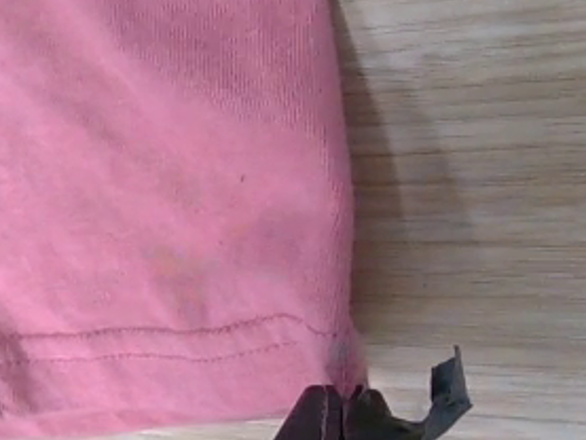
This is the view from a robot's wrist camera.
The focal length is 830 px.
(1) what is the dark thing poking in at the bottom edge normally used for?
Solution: gripping and picking things up
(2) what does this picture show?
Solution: a dark gripper at the bottom of the view is at the corner of a piece of pink fabric lying on a light wood-grain surface.
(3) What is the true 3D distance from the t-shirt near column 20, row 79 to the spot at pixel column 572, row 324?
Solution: Approximately 11.6 cm
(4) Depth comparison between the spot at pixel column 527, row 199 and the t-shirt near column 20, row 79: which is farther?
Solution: The t-shirt near column 20, row 79
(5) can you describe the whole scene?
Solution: a pink piece of cloth, probably a garment, covers the left side of the view, with two rows of stitching along its lower hem. the right side is a pale wood-grain surface with a soft shadow next to the cloth. dark gripper parts reach in from the bottom, right by the cloth's corner.
